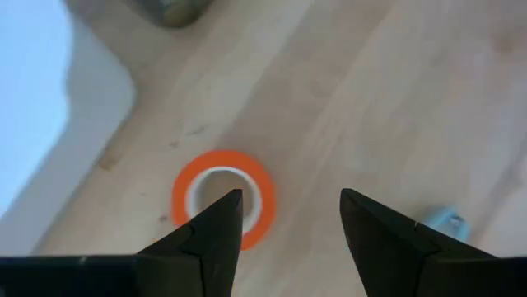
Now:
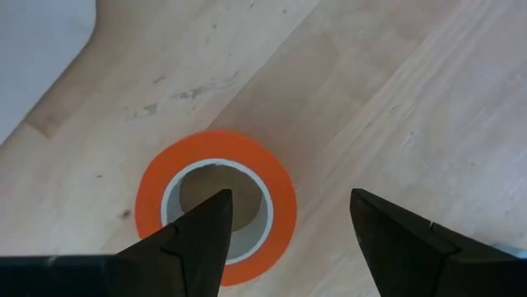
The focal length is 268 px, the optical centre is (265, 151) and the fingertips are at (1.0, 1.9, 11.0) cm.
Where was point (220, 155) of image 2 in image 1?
[222, 164]
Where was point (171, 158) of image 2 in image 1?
[190, 171]
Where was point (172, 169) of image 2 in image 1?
[191, 179]
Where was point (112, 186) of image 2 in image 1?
[153, 200]
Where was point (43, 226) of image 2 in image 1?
[108, 233]
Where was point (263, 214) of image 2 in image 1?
[255, 203]
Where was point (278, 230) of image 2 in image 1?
[266, 212]
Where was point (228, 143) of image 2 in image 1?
[226, 156]
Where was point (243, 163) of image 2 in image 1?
[238, 168]
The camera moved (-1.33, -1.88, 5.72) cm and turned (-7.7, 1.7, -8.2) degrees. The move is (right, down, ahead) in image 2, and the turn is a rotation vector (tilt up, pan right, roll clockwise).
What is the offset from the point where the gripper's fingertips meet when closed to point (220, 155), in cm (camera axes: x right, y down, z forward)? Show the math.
In image 1: (222, 164)
Lens distortion: small
With the camera's turn undone = (222, 164) rotated by (7.7, -1.7, 8.2) degrees = (215, 121)
Shift in y = 121 − 155 = -34 px
Pixels from centre = 121 − 151 = -30 px
Depth = (focal length × move down − pixels from centre × move ahead) / shift = (268 × (-1.88) − (-30) × 5.72) / (-34) = (-503.84 − (-171.6)) / (-34) = -332.24 / (-34) = 9.8 cm
Right of the camera = (x − centre x) × depth / focal length = (220 − 265) × 9.8 / 268 = -1.6 cm
Down from the camera = (y − centre y) × depth / focal length = (155 − 151) × 9.8 / 268 = 0.1 cm
Offset = (right, down, depth) − fingertips = (-1.6, 0.1, 9.8) − (1.0, 1.9, 11.0) = (-2.6, -1.8, -1.2) cm
Between the fingers? no
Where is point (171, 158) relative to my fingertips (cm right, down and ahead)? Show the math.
In image 1: (190, 171)
Lens distortion: small
With the camera's turn undone = (190, 171) rotated by (7.7, -1.7, 8.2) degrees = (182, 123)
Shift in y = 123 − 158 = -35 px
Pixels from centre = 123 − 151 = -28 px
Depth = (focal length × move down − pixels from centre × move ahead) / shift = (268 × (-1.88) − (-28) × 5.72) / (-35) = (-503.84 − (-160.16)) / (-35) = -343.68 / (-35) = 9.8 cm
Right of the camera = (x − centre x) × depth / focal length = (171 − 265) × 9.8 / 268 = -3.4 cm
Down from the camera = (y − centre y) × depth / focal length = (158 − 151) × 9.8 / 268 = 0.3 cm
Offset = (right, down, depth) − fingertips = (-3.4, 0.3, 9.8) − (1.0, 1.9, 11.0) = (-4.4, -1.6, -1.2) cm
Between the fingers? no
